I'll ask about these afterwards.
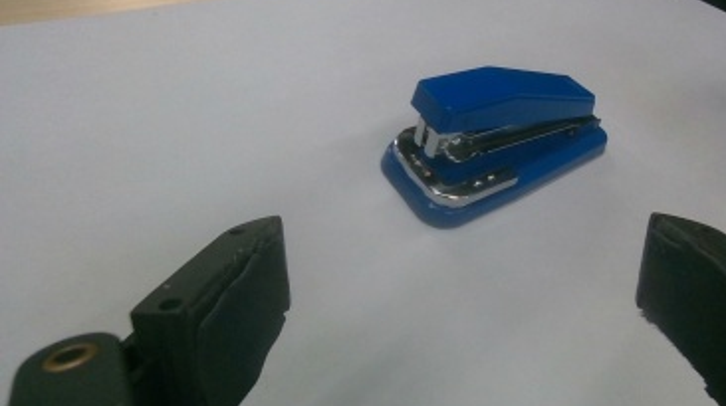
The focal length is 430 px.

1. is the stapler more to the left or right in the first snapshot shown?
Right.
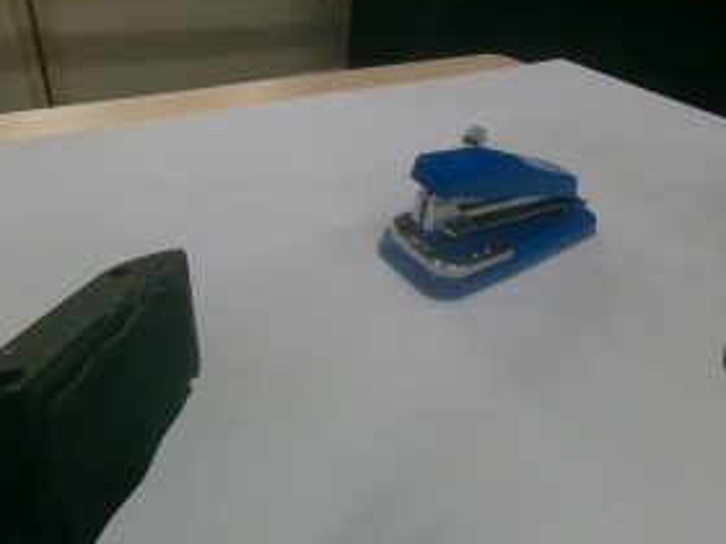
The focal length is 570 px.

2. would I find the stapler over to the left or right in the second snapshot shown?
Right.
